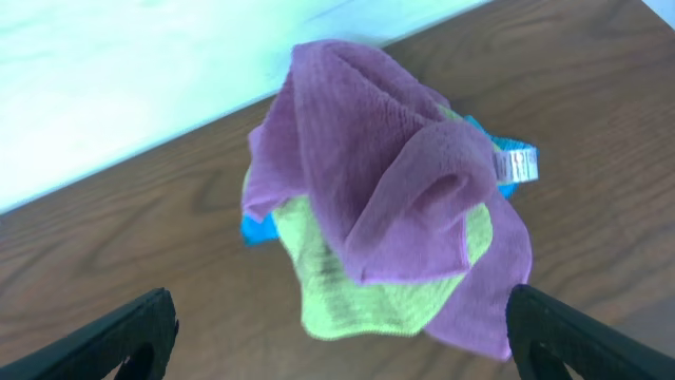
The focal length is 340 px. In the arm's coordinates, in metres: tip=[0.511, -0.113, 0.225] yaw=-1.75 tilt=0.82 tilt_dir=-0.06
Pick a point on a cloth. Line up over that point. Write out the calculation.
Cloth: at (360, 147)
Where the gripper would land: (365, 323)
Error right in the picture ≈ 0.003 m
Error up in the picture ≈ 0.117 m
Picture right, in the arm's axes = (cos(yaw), sin(yaw)) = (cos(-1.75), sin(-1.75)) = (-0.178, -0.984)
Picture up, in the arm's axes = (-sin(yaw), cos(yaw)) = (0.984, -0.178)
Move = error right · picture right + error up · picture up = 0.003 · (-0.178, -0.984) + 0.117 · (0.984, -0.178) = (0.115, -0.024) m
Target = tip + move = (0.511, -0.113) + (0.115, -0.024) = (0.626, -0.137) m
Distance to move = √(0.115² + (-0.024)²) = 0.117 m
Lined up before moving (within 0.02 m)? 0.117 ≥ 0.02, so no
